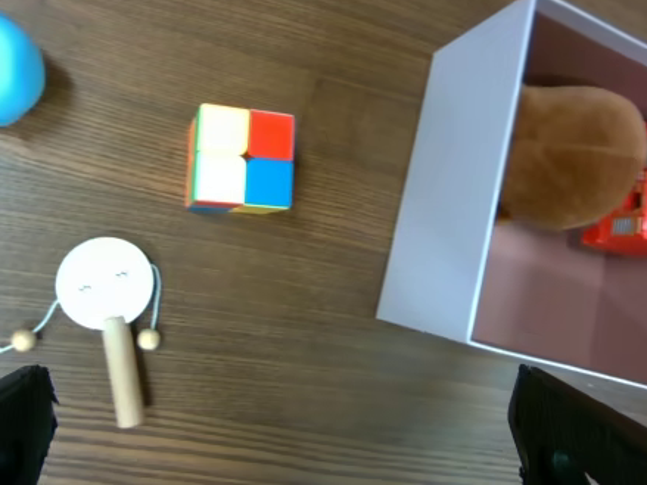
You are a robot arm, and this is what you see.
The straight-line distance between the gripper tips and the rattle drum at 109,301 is 0.19 m.
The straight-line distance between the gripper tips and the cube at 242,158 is 0.16 m.
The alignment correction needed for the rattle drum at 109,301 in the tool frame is 0.09 m left and 0.08 m down.
